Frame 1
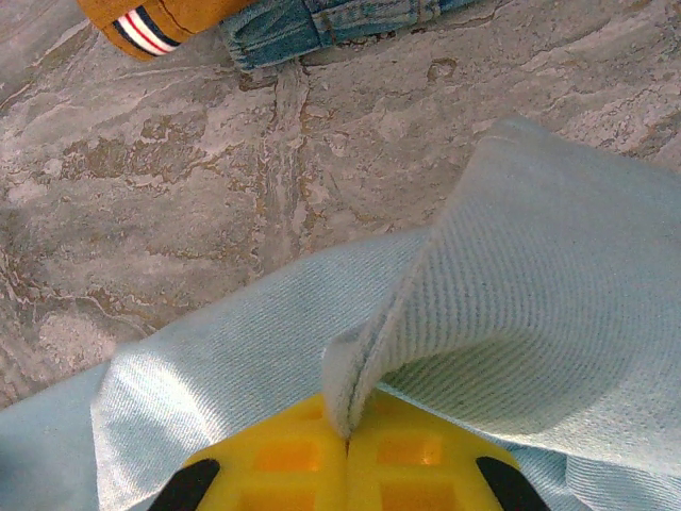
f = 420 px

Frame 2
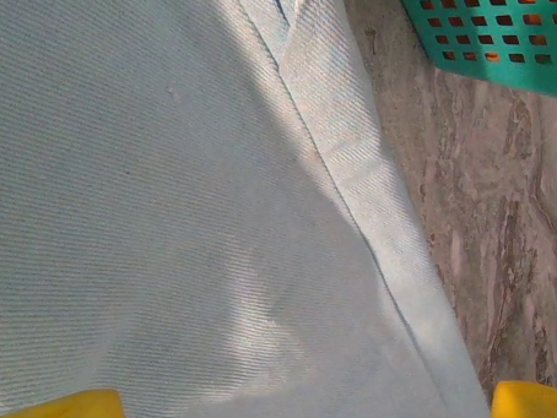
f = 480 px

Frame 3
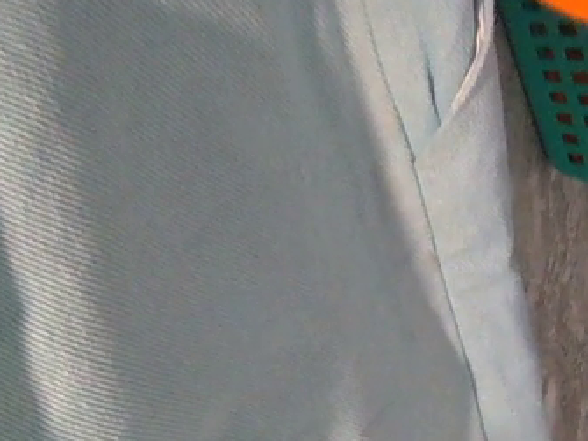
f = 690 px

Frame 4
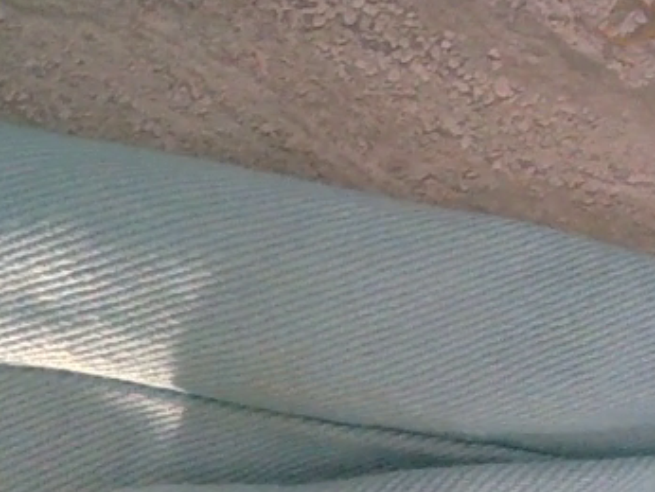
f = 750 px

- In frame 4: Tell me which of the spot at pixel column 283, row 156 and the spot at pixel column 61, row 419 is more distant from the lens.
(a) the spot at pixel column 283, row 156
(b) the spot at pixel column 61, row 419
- a
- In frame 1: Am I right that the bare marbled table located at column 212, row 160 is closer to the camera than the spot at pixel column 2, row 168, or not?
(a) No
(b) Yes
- b
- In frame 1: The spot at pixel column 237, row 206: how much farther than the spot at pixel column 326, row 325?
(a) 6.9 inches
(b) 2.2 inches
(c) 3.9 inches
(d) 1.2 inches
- c
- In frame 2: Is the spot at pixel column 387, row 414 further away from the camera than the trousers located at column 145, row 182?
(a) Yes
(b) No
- a
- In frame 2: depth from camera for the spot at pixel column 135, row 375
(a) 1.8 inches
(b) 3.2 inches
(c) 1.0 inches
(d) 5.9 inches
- d
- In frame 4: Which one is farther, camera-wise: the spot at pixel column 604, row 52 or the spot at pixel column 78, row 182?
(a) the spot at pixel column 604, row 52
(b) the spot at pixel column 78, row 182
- a
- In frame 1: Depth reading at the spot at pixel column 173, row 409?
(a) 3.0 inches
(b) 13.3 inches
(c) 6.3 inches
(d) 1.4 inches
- c
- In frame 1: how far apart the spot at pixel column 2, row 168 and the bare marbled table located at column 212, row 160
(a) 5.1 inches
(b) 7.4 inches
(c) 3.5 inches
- b
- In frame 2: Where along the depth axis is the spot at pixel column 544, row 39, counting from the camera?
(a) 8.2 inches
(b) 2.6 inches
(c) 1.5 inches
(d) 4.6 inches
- a
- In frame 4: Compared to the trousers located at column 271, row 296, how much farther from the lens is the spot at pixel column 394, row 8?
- 1.0 inches
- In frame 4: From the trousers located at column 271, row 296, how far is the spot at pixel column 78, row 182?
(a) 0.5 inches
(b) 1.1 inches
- b
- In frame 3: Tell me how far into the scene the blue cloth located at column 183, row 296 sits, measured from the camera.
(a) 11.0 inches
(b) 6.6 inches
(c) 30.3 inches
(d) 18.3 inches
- b
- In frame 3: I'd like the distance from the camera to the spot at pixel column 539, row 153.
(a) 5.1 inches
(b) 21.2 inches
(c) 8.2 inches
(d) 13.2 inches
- d
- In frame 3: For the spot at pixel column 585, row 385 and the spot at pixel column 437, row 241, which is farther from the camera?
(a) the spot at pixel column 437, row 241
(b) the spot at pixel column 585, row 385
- b
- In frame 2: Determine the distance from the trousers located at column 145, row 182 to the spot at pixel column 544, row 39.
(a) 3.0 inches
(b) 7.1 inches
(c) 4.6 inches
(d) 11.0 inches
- b
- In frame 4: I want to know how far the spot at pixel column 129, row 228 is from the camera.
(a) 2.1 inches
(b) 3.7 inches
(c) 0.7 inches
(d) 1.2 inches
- b
